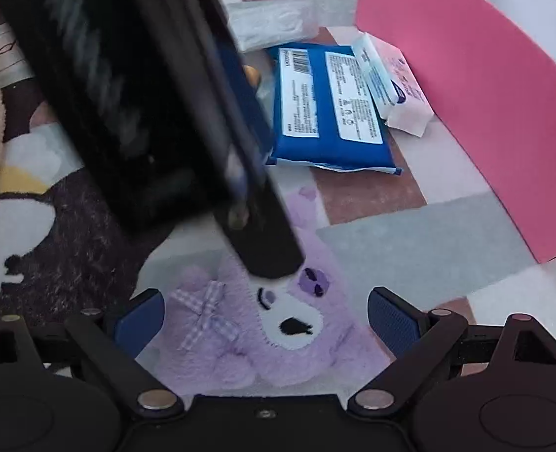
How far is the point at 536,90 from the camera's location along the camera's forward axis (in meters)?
0.164

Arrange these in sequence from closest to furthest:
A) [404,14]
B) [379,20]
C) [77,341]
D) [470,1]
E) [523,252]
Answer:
[77,341]
[470,1]
[523,252]
[404,14]
[379,20]

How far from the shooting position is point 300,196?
221 mm

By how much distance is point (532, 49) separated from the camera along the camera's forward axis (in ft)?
0.503

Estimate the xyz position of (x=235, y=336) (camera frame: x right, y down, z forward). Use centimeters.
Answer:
(-1.8, 4.7, 15.0)

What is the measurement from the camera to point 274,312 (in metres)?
0.150

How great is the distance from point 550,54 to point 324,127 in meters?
0.300

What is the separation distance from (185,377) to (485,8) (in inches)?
10.30

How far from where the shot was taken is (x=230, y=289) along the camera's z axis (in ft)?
0.518

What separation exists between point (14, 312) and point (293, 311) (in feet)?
0.539

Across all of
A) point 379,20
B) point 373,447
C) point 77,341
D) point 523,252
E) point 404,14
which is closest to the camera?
point 373,447

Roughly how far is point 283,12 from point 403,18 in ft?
0.319

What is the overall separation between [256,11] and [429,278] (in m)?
0.218

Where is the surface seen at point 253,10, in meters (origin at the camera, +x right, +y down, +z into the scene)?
(-0.017, -0.159, 0.237)

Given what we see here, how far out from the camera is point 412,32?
246mm

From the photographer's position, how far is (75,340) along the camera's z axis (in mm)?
70

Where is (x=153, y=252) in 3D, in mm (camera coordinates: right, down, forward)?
(-70, 16, 198)

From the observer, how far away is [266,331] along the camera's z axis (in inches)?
5.82

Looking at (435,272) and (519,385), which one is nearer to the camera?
(519,385)

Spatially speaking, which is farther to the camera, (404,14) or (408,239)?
(404,14)

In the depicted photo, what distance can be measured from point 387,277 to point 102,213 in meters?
0.173

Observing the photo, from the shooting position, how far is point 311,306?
15.3cm

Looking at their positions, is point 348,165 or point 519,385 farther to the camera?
point 348,165
